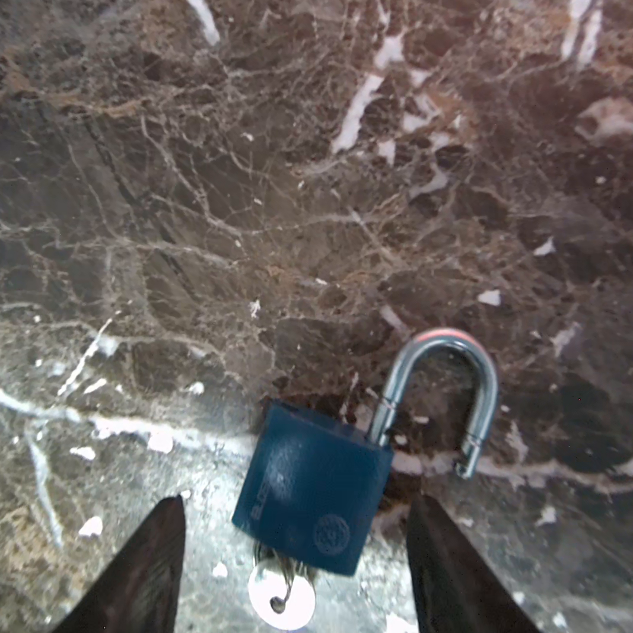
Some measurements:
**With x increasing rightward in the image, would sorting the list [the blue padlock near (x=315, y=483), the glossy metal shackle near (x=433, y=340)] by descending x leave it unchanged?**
No.

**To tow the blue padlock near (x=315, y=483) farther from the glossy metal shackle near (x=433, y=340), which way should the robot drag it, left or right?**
Left.

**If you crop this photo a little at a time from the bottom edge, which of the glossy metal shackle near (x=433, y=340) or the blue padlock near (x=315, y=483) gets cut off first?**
The blue padlock.

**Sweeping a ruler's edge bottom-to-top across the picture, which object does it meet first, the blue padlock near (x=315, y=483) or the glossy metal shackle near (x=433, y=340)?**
The blue padlock.

